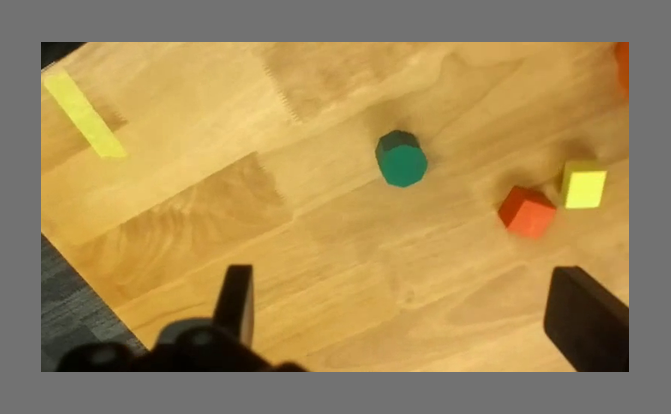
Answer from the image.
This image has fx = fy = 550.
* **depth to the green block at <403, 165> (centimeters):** 45.8
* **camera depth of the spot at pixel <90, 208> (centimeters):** 51.2
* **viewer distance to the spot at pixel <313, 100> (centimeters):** 47.3
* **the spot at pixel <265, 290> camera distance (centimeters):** 56.0
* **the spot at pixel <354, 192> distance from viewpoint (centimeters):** 51.3
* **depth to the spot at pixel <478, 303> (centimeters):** 57.3
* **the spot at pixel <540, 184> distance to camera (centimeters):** 51.5
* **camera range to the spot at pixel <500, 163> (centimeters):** 50.4
